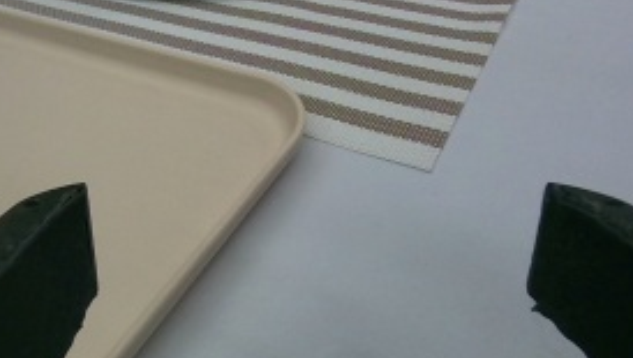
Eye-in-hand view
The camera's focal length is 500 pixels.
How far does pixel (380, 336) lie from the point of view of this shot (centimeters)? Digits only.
14.3
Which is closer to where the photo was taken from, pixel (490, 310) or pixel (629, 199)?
pixel (490, 310)
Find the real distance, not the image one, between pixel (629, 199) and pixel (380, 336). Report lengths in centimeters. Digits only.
10.5
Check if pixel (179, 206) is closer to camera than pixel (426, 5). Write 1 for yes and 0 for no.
1
